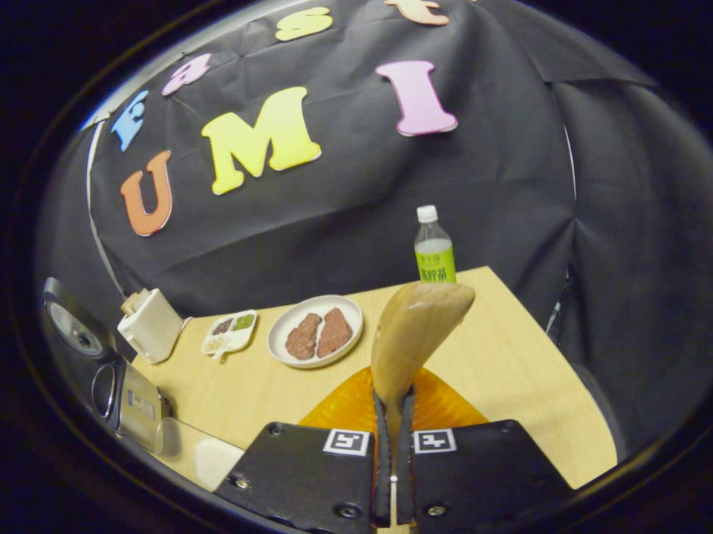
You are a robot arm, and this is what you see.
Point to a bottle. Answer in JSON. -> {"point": [434, 248]}
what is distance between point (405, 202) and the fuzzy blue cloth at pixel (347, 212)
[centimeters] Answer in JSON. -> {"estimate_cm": null}
